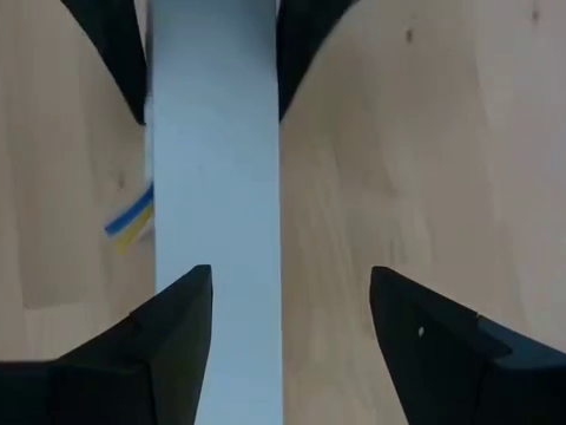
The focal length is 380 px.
**Question:** Find any strip and give the pixel.
**Answer:** <214, 141>

**Question:** What's the depth to the point at <438, 241>, in centimeters?
**Answer:** 21.1cm

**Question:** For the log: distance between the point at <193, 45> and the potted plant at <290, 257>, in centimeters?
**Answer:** not in this picture

